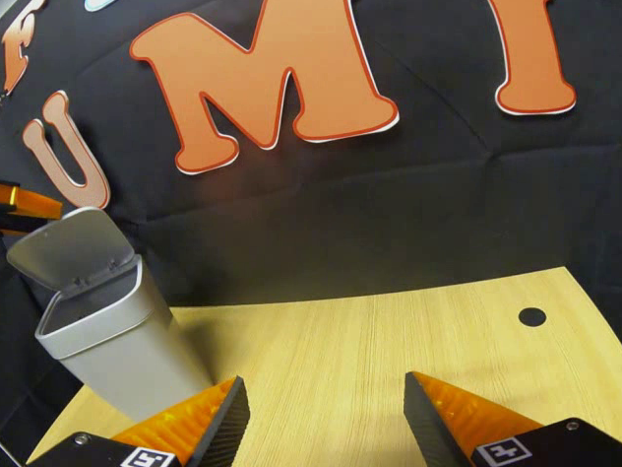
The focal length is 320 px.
Can you tell me whether the bench near (371, 377) or the garbage bin near (124, 357) is closer to the camera? The garbage bin
Between the spot at pixel (454, 23) and the bench near (371, 377), what's the distance? 697 mm
Is the spot at pixel (198, 325) more in the foreground than the spot at pixel (217, 120)? True or false? False
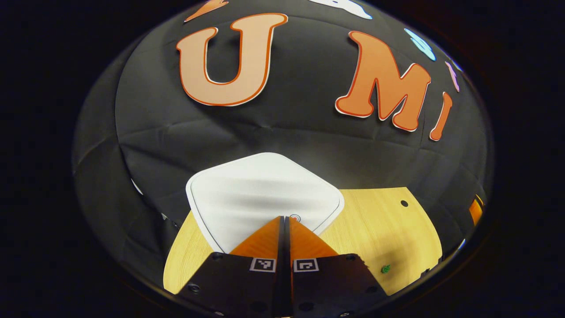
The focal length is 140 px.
Can you tell me whether the spot at pixel (242, 265) or the spot at pixel (254, 79) is closer to the camera? The spot at pixel (242, 265)
Between the spot at pixel (201, 244) and the spot at pixel (265, 168), what's the distance? 378 mm
Is the spot at pixel (201, 244) more in the foreground than the spot at pixel (213, 165)? True or false? True
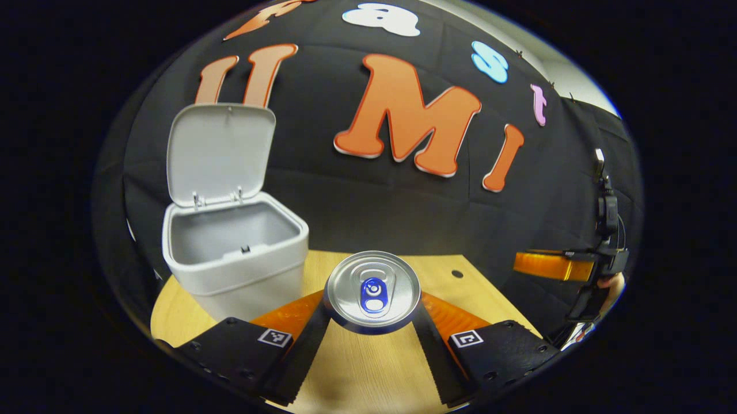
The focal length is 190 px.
Can you tell me whether the pop can near (372, 291) or the spot at pixel (226, 141) is closer to the camera? The pop can near (372, 291)
Between the spot at pixel (460, 127) and the pop can near (372, 291), what's the distance? 514 mm
Is the spot at pixel (330, 152) more in the foreground than the spot at pixel (373, 101)? True or false? False
